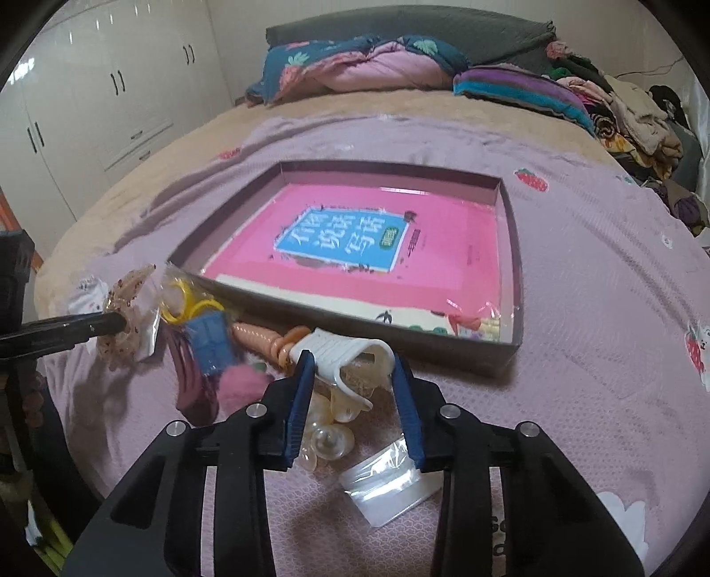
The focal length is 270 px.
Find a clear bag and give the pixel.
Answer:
(385, 488)

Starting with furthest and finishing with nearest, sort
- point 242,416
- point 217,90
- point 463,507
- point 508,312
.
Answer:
point 217,90, point 508,312, point 242,416, point 463,507

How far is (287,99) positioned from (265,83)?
15.8 cm

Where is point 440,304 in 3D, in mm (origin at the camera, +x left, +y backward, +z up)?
(-67, -201, -9)

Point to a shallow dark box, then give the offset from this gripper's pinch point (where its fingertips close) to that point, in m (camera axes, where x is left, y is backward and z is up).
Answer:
(399, 337), offset (-0.027, -0.030, 0.009)

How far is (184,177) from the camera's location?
0.412 m

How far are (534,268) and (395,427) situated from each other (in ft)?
0.612

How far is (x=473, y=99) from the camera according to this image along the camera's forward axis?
0.793 meters

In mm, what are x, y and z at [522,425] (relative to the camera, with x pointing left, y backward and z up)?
(-54, -66, -42)

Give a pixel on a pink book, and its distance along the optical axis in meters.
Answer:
[355, 266], 0.240 meters

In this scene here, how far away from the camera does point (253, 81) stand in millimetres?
1941

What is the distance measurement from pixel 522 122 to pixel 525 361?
0.804 metres

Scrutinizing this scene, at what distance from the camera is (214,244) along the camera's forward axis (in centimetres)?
28.2

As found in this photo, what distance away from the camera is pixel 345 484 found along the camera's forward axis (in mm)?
123

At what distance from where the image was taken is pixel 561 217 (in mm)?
254

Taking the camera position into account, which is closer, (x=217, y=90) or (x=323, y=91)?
(x=323, y=91)

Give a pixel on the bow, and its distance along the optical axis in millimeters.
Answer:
[126,310], 190 millimeters

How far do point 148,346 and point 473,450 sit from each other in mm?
260

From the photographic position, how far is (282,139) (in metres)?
0.518

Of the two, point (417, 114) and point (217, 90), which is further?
point (217, 90)

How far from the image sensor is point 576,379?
0.455ft
